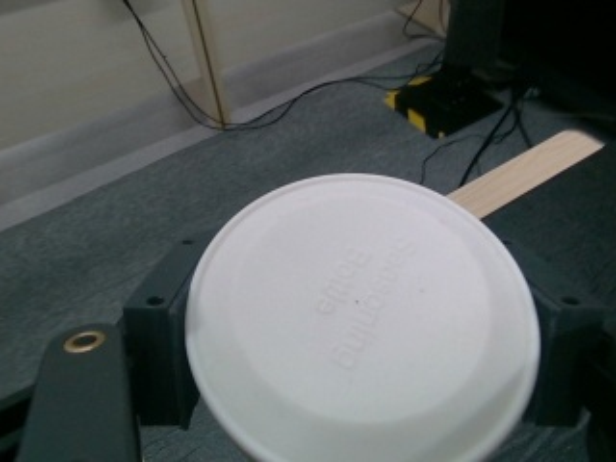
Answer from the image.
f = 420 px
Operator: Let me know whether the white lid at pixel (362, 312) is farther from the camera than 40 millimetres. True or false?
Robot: true
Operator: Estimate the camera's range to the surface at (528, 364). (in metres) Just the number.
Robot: 0.07
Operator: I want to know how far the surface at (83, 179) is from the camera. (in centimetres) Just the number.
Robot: 153
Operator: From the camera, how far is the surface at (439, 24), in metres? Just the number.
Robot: 2.13
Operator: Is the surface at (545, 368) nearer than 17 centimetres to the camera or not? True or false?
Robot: true
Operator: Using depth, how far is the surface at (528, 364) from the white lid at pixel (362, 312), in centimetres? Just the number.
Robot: 3
